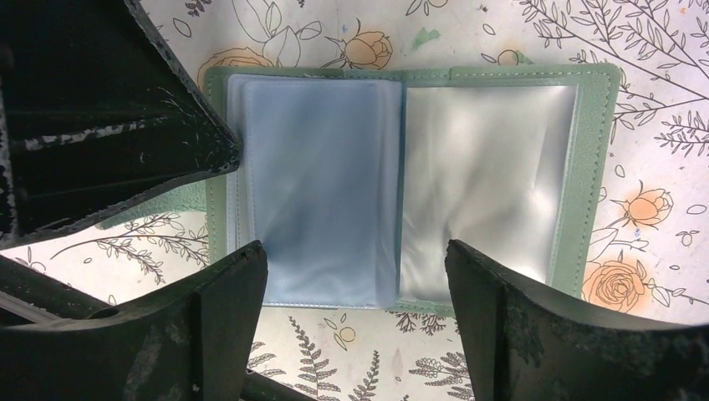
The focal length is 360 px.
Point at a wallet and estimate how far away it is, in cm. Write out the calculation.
Location: (402, 160)
Opposite edges: (205, 191), (598, 189)
Span in the image = √((598 − 205)² + (191 − 189)²) = 393 px
Physical span ≈ 17.0 cm
Distance = focal length × physical span / span in the image = 360 × 17.0 / 393 = 15.6 cm
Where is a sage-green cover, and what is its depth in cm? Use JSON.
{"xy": [594, 78], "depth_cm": 14.8}
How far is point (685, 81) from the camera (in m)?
0.149
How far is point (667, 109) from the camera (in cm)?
15.1
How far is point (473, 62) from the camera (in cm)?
14.9
